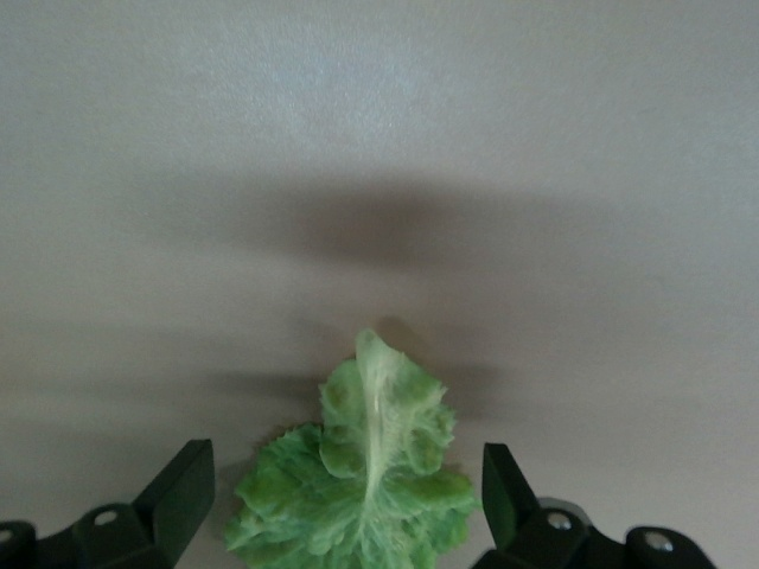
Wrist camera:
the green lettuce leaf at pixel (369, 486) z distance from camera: 20 cm
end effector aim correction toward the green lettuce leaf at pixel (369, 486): 1 cm to the right and 3 cm down
